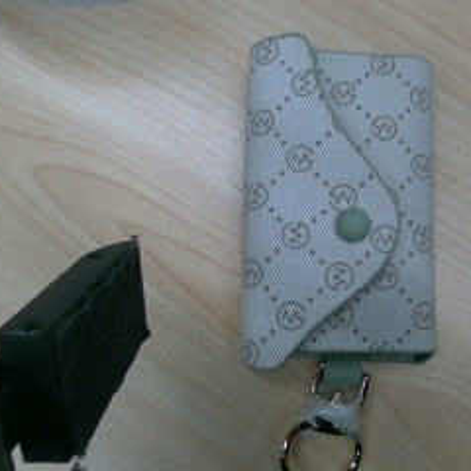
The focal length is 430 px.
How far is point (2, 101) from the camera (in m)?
0.159
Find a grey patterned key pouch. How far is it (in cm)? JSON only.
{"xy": [338, 295], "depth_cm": 12.8}
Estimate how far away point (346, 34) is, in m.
0.165
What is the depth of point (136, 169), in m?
0.158
